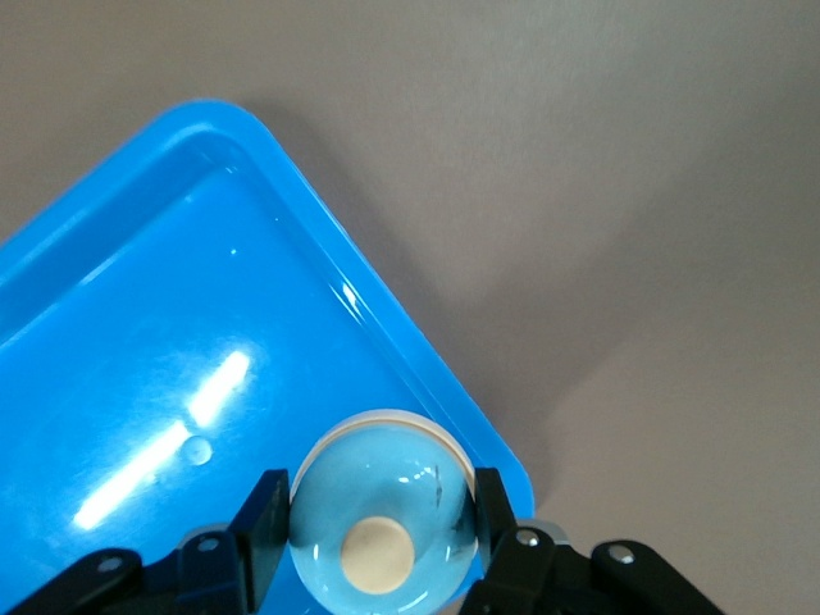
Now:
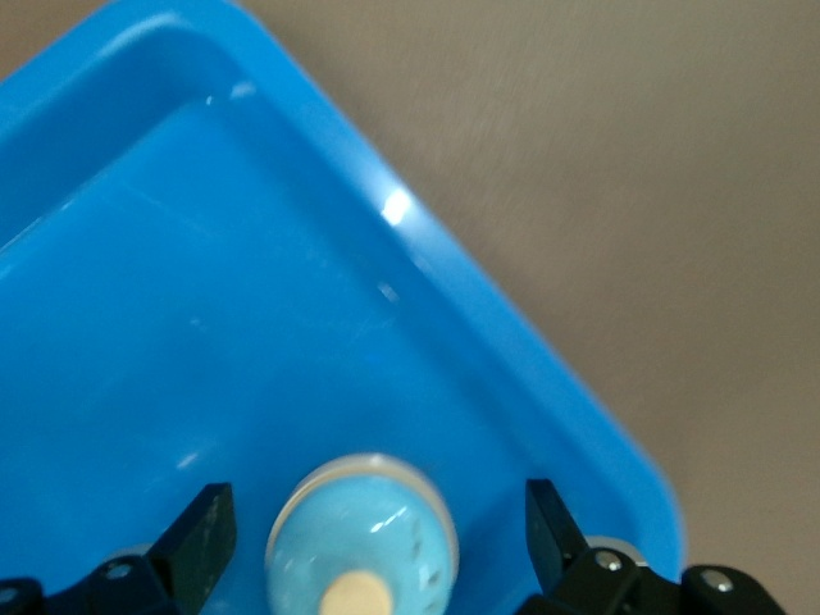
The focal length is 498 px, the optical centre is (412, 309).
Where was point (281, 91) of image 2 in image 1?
[279, 183]
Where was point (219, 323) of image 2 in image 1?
[233, 334]
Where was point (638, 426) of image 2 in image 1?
[528, 432]
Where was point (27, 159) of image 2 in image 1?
[106, 219]
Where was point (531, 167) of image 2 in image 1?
[469, 234]
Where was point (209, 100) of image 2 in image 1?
[230, 169]
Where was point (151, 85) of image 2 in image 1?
[190, 165]
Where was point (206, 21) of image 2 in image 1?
[229, 128]
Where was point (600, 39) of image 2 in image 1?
[536, 134]
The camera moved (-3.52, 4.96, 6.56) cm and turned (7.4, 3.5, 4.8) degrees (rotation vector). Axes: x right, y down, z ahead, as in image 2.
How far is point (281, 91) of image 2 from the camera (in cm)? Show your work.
Same point in image 1: (279, 183)
Lens distortion: small
Corrected for the turn = (279, 183) rotated by (-7.4, -3.5, -4.8) degrees = (242, 261)
Disparity in y = 261 - 91 = 170 px
Pixels from centre = 261 - 309 = -48 px
Depth = (focal length · move down - pixels from centre · move ahead) / disparity = (498 · 4.96 - (-48) · 6.56) / 170 = (2470.08 - (-314.88)) / 170 = 2784.96 / 170 = 16.4 cm
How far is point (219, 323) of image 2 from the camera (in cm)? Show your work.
Same point in image 1: (233, 334)
Lens distortion: small
Corrected for the turn = (233, 334) rotated by (-7.4, -3.5, -4.8) degrees = (200, 418)
Disparity in y = 418 - 323 = 95 px
Pixels from centre = 418 - 309 = 109 px
Depth = (focal length · move down - pixels from centre · move ahead) / disparity = (498 · 4.96 - 109 · 6.56) / 95 = (2470.08 - 715.04) / 95 = 1755.04 / 95 = 18.5 cm
